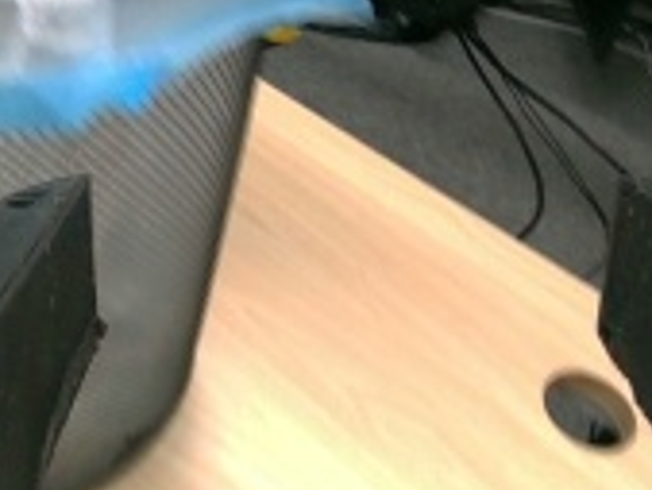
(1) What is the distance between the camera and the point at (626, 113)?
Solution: 181.8 cm
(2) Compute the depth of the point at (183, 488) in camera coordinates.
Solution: 38.5 cm
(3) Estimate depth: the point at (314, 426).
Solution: 42.0 cm
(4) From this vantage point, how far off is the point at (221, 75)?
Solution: 25.8 cm
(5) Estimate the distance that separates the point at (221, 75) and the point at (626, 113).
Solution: 171.6 cm
